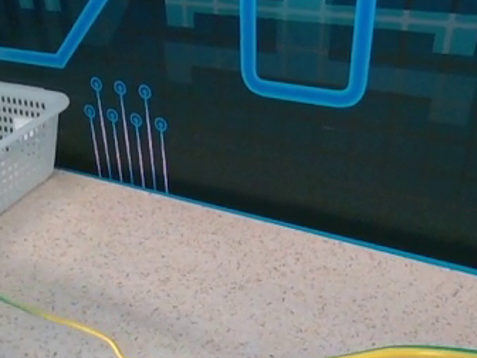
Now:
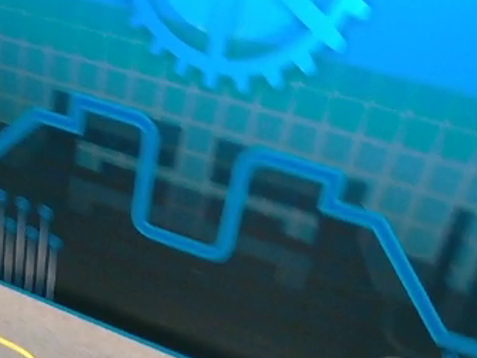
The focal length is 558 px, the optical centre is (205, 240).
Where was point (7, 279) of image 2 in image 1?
[122, 177]
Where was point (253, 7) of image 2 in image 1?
out of view
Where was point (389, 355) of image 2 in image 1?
out of view
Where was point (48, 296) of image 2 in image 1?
[165, 188]
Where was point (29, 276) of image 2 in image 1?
[142, 170]
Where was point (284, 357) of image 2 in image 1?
[450, 216]
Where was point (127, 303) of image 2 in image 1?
[251, 181]
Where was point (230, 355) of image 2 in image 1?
[381, 224]
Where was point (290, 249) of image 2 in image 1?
[445, 71]
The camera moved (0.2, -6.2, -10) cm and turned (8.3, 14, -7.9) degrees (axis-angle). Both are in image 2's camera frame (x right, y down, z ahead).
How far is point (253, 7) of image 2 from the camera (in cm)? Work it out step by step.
In image 1: out of view, so can't triangulate
Estimated depth ~ 55.7 cm
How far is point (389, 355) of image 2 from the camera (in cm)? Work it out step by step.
In image 1: out of view, so can't triangulate
Estimated depth ~ 64.5 cm
